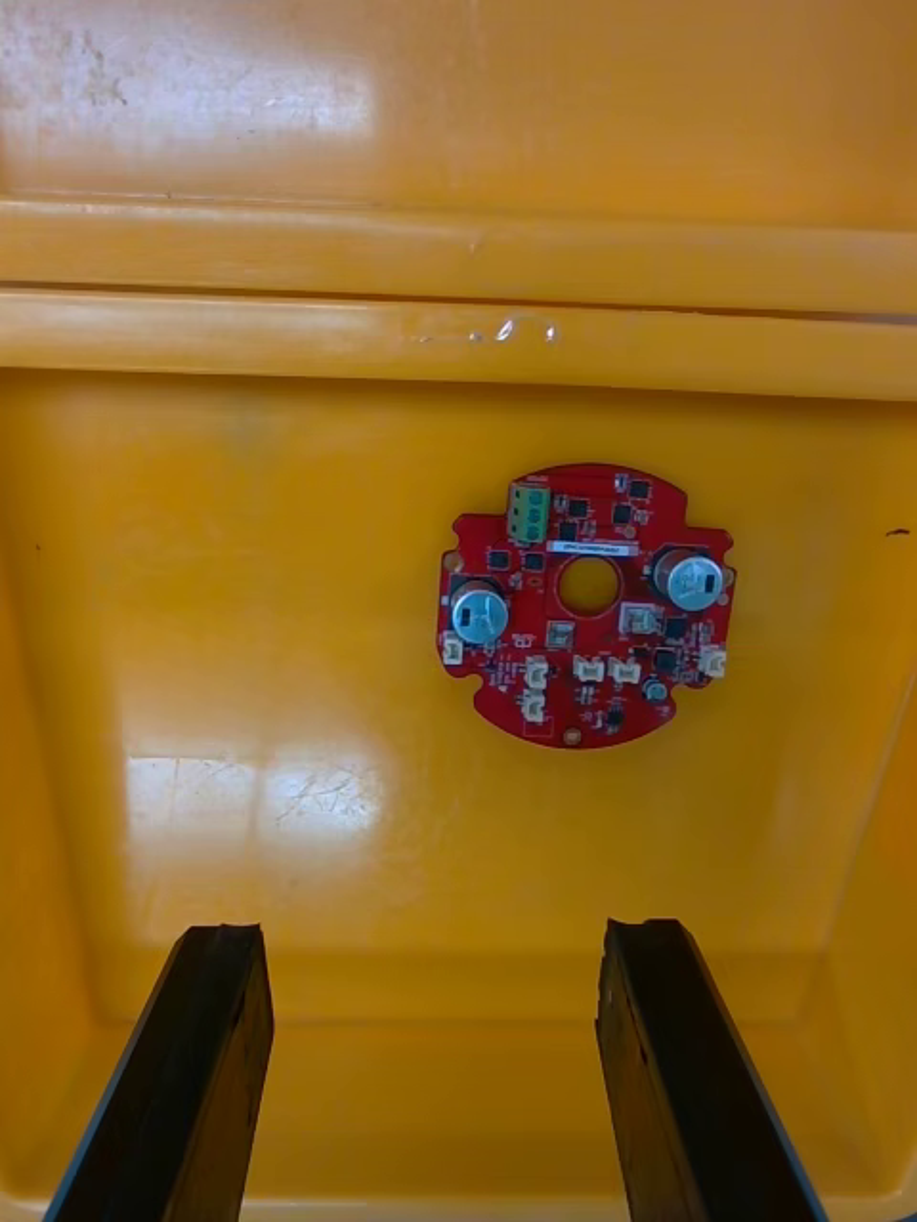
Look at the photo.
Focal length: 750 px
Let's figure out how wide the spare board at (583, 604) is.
3.6 in
